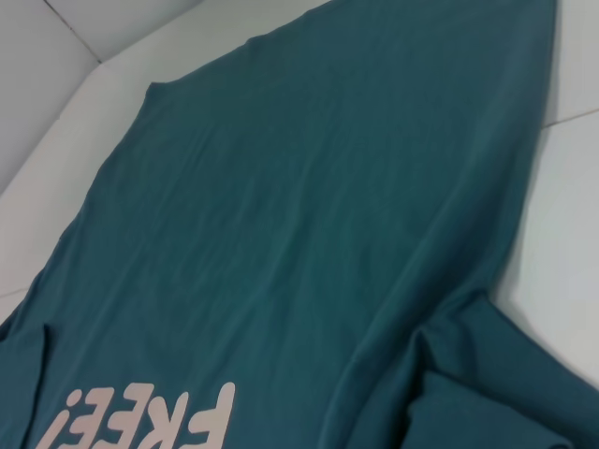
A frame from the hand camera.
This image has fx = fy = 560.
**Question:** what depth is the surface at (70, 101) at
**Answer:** ~1.115 m

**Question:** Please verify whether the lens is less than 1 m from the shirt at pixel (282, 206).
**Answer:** yes

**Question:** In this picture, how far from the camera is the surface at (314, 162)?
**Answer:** ~0.446 m

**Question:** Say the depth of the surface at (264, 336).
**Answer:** ~0.343 m

